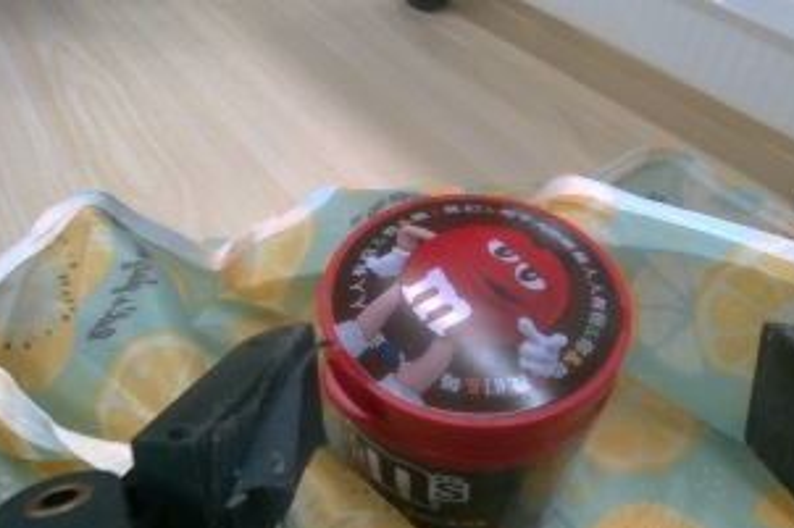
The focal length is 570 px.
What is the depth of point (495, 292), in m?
0.12
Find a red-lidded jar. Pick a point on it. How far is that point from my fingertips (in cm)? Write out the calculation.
Where the fingertips would meet: pixel (528, 348), depth ≈ 11.2 cm
Red-lidded jar: pixel (477, 306), depth ≈ 11.4 cm
Forward = object depth − fingertip depth = 11.4 − 11.2 = 0.2 cm
Right of the fingertips ≈ -1.0 cm
Down from the fingertips ≈ -0.8 cm
Distance = √(forward² + right² + down²) = √(0.2² + (-1.0)² + (-0.8)²) = 1.3 cm
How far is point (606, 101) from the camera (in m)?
0.32
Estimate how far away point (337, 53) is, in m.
0.33
